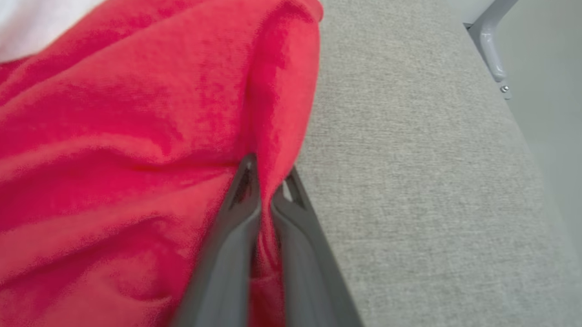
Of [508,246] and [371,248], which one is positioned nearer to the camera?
[371,248]

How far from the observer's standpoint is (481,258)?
6.09 inches

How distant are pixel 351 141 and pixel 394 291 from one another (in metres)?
0.07

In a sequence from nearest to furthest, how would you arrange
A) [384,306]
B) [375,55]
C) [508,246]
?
[384,306] → [508,246] → [375,55]

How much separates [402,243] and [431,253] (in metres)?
0.01

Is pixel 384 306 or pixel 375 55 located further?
pixel 375 55

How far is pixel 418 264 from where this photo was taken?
14.3 centimetres

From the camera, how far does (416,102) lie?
18.3 centimetres

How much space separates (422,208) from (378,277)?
0.04 meters

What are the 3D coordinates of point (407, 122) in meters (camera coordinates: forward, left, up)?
(0.176, -0.061, 0.022)

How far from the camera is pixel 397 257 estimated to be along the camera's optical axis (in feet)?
0.46

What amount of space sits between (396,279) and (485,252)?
5.0 centimetres

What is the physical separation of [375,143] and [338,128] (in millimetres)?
20

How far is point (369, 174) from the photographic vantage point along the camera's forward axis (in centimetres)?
15.5

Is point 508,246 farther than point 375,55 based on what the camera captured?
No

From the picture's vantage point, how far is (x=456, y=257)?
0.15 meters

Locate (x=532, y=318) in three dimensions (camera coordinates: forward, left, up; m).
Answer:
(0.149, -0.102, -0.066)

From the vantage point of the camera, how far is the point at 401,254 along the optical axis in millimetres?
143

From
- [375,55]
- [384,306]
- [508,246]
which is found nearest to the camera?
[384,306]

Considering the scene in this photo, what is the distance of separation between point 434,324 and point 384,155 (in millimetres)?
72

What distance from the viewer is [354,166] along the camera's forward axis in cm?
15.4

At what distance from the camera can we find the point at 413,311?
0.13 m

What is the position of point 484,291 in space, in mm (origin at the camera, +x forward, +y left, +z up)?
(148, -81, -54)
